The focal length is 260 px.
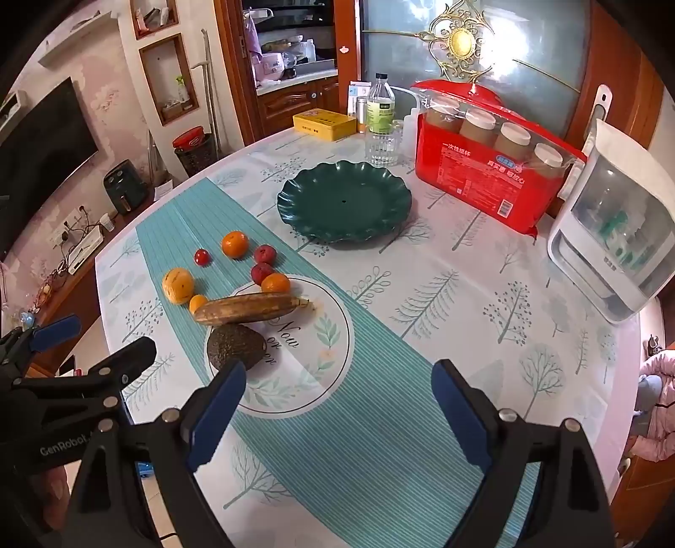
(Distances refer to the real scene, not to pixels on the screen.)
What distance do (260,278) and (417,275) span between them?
0.746ft

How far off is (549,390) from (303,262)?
0.42 m

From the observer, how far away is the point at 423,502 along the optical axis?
20.3cm

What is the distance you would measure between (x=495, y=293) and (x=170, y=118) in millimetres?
1908

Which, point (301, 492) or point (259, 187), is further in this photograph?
point (259, 187)

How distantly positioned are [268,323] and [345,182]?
326 mm

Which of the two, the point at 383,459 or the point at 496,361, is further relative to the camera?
the point at 496,361

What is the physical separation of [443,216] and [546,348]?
296 mm

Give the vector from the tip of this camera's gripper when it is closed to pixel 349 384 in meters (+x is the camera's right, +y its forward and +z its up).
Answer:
(0.011, 0.159, -0.074)

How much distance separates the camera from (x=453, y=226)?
426 millimetres

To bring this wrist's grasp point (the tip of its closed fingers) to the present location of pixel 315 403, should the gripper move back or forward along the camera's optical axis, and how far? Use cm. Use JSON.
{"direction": "forward", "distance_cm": 14.9}

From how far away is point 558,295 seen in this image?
1.095 feet

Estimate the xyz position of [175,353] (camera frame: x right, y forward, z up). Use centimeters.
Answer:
(-23.6, 31.3, -9.1)

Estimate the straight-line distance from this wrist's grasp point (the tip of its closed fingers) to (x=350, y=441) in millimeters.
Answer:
180

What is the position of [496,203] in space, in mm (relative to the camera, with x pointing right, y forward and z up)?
(301, 405, 166)

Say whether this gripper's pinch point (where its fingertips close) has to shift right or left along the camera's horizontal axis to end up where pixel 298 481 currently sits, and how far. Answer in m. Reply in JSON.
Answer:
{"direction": "left", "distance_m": 0.046}

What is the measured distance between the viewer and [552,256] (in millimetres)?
368

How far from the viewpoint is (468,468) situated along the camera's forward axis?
219 mm

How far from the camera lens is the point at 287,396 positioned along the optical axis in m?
0.28

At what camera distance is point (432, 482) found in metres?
0.22

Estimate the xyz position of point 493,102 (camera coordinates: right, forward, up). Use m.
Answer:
(0.261, 0.289, 0.318)

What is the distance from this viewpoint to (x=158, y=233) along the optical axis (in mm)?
459

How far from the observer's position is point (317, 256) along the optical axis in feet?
1.30

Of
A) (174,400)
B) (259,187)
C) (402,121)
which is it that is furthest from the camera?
(402,121)

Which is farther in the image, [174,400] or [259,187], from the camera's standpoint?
[259,187]

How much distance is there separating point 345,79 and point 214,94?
1.06 m

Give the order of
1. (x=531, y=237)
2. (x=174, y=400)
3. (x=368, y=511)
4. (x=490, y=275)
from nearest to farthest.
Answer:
(x=368, y=511) → (x=174, y=400) → (x=490, y=275) → (x=531, y=237)
